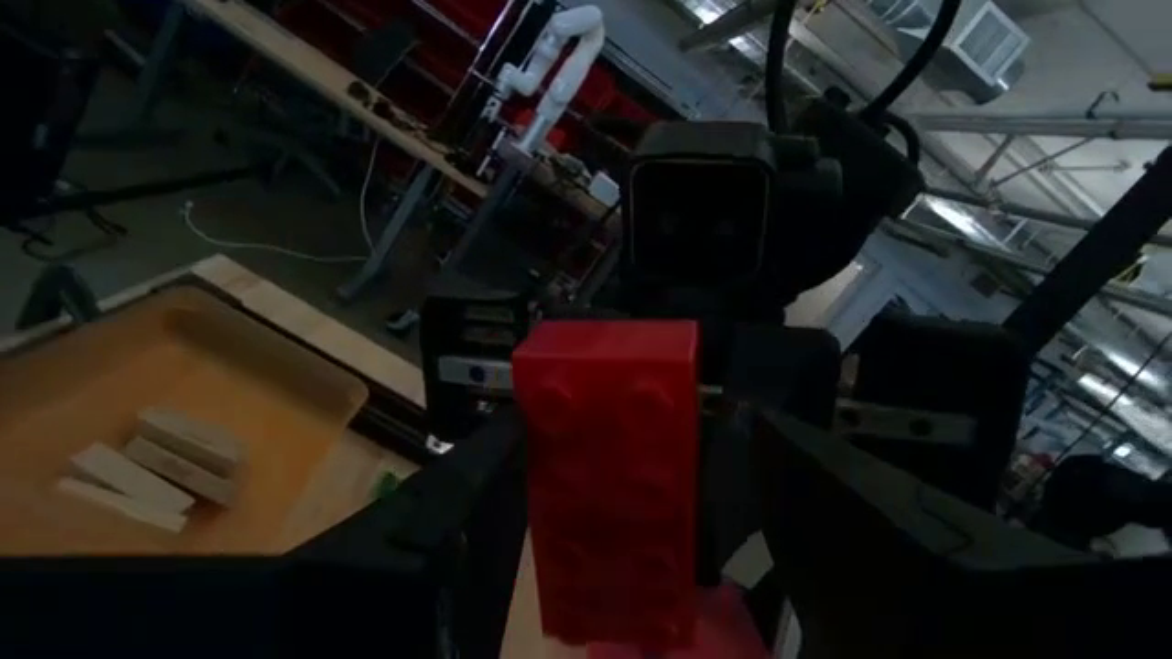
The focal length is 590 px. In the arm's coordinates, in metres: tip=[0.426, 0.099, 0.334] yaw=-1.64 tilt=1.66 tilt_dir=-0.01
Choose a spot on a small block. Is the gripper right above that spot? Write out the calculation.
Small block: at (149, 454)
Going straight down, the gripper lands at: (616, 476)
Gap right in the image ≈ -0.191 m
Gap up in the image ≈ 0.273 m
Image right, in the arm's axes = (cos(yaw), sin(yaw)) = (cos(-1.64), sin(-1.64)) = (-0.069, -0.998)
Image up, in the arm's axes = (-sin(yaw), cos(yaw)) = (0.998, -0.069)
Move = gap right · image right + gap up · image up = -0.191 · (-0.069, -0.998) + 0.273 · (0.998, -0.069) = (0.286, 0.172) m
New position = tip + move = (0.426, 0.099) + (0.286, 0.172) = (0.712, 0.271) m
Distance to move = √(0.286² + 0.172²) = 0.334 m
Lined up (within 0.02 m)? 0.334 ≥ 0.02, so no
